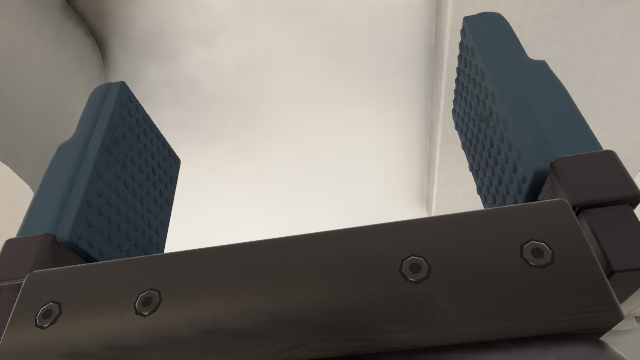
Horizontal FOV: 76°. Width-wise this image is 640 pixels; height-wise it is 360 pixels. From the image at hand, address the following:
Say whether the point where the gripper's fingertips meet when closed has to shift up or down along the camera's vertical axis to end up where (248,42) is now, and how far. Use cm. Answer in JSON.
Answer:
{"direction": "up", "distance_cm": 4.4}

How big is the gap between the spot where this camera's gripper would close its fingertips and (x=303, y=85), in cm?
10.9

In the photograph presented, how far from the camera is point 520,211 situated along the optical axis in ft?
0.214

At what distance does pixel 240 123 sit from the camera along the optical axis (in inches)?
10.03

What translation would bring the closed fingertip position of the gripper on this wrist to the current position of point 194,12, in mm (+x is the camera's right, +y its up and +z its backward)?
(-53, 54, -66)

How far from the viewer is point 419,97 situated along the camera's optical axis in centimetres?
24.6

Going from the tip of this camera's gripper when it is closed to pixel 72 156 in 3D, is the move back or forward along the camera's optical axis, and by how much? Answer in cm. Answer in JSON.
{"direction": "back", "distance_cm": 2.7}

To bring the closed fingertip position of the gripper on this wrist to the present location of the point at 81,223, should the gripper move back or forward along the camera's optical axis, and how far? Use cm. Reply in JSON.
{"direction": "back", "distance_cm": 3.6}

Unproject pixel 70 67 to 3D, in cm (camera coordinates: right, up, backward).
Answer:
(-10.9, 4.9, -18.2)

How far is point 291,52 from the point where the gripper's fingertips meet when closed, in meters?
0.096

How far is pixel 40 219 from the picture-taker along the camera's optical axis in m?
0.091

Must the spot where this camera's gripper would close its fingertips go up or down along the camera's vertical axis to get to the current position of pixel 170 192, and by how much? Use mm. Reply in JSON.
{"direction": "down", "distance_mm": 29}

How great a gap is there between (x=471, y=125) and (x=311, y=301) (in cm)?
7.4

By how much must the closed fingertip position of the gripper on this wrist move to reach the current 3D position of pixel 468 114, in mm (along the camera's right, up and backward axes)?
(48, -7, 13)

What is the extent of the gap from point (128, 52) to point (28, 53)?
2.12 inches

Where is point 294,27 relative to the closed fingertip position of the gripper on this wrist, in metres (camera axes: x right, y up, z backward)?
(-0.006, 0.050, -0.075)

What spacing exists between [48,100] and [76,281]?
0.124 m

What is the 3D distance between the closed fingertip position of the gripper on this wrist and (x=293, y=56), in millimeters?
98

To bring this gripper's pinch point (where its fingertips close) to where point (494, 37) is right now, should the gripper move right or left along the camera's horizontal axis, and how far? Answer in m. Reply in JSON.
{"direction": "right", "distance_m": 0.048}

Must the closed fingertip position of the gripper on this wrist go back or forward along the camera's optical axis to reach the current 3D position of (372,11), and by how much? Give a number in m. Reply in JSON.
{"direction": "forward", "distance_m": 0.071}
